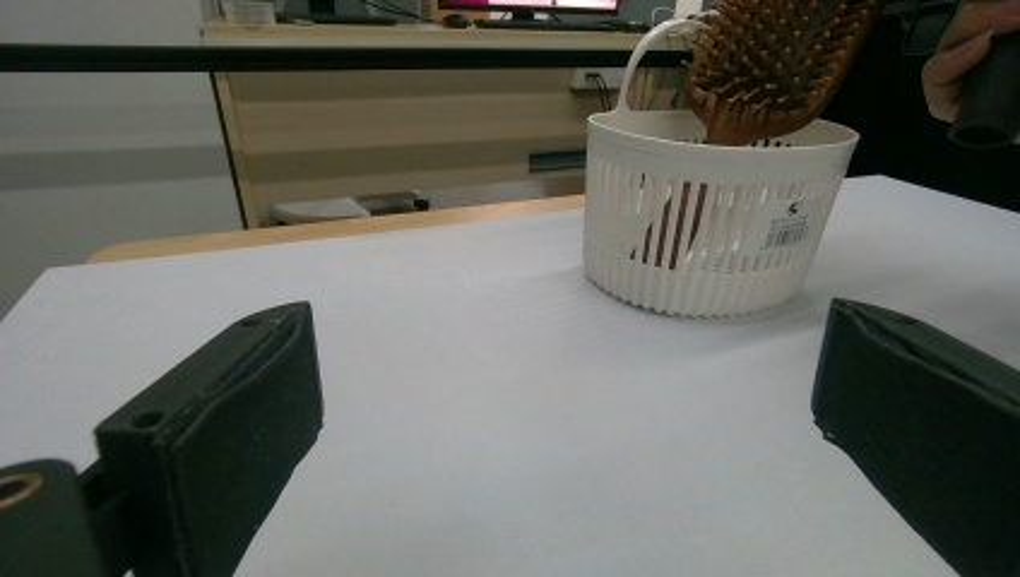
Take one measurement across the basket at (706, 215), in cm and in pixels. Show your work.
Physical size ≈ 15.3 cm
Opposite edges: (590, 119), (810, 261)
Size in the image = √((810 − 590)² + (261 − 119)²) = 262 px
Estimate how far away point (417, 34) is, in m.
1.260
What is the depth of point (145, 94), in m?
1.112
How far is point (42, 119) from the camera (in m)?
1.060
